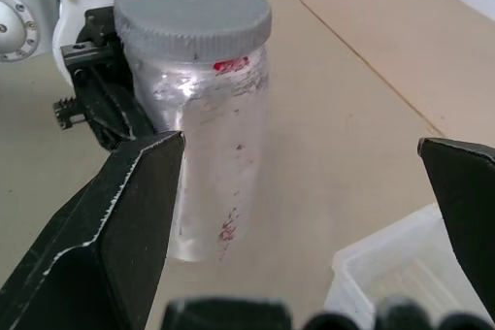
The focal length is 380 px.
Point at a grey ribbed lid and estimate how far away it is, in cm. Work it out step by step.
Pixel: (185, 17)
Opposite edges: (115, 17), (270, 17)
Apparent size = 270 - 115 = 155 px
Physical size ≈ 5.8 cm
Distance = focal length * physical size / apparent size = 380 * 5.8 / 155 = 14.2 cm
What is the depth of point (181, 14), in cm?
14.1
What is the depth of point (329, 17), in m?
0.600
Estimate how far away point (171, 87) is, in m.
0.138
